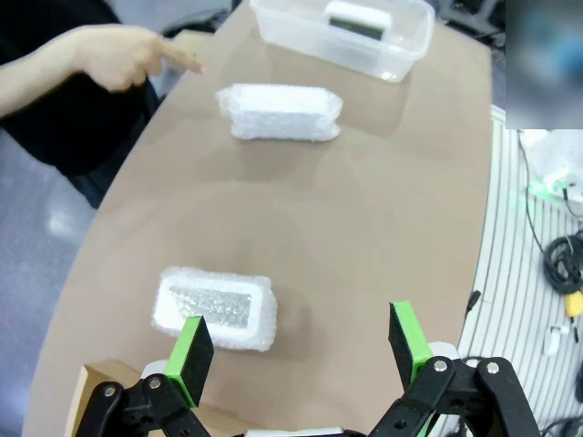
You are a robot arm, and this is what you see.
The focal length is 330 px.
Taking depth into account, what's the distance between pixel x=519, y=299 and pixel x=39, y=63?
Answer: 963 mm.
Which is further off, pixel x=39, y=63 or pixel x=519, y=299?
Answer: Pixel x=519, y=299.
need distance pixel x=557, y=360 to pixel x=254, y=397
Answer: 689 mm.
Would you say pixel x=254, y=397 sits under 550 mm away from the camera?
Answer: Yep.
Let me know the depth of pixel x=389, y=185.
Answer: 509 mm.
Using depth, how far is pixel x=134, y=264 from pixel x=358, y=205?
Answer: 349 mm.
Is it pixel x=557, y=360 or pixel x=134, y=264 that's closer to the camera?
Answer: Pixel x=134, y=264.
What is the depth value of pixel x=358, y=205?
Answer: 495 mm.
